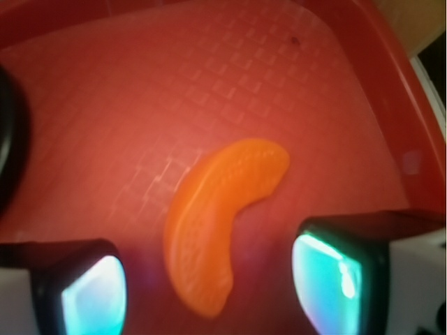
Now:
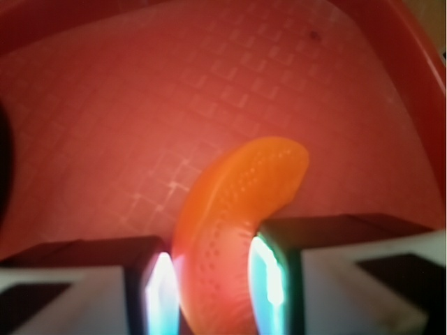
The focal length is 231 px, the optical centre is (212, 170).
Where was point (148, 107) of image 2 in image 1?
[150, 94]
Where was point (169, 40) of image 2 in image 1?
[170, 38]
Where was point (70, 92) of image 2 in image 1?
[83, 78]
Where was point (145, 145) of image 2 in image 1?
[147, 125]
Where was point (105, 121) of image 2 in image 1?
[113, 104]
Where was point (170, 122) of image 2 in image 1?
[168, 107]
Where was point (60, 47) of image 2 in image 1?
[74, 38]
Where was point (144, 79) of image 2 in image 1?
[148, 70]
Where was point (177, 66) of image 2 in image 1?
[176, 61]
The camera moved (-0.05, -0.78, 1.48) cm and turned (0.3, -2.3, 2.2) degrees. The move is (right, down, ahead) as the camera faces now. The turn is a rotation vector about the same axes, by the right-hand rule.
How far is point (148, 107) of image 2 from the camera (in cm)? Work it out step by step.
In image 1: (150, 94)
Lens distortion: small
Corrected for the turn = (150, 94) rotated by (-0.3, 2.3, -2.2) degrees = (157, 98)
Parallax in x = 157 - 148 = 9 px, too small to triangulate
Depth by eye ≈ 7.8 cm
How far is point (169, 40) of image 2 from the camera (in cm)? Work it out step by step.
In image 1: (170, 38)
Lens distortion: small
Corrected for the turn = (170, 38) rotated by (-0.3, 2.3, -2.2) degrees = (175, 42)
Parallax in x = 175 - 169 = 6 px, too small to triangulate
Depth by eye ≈ 8.5 cm
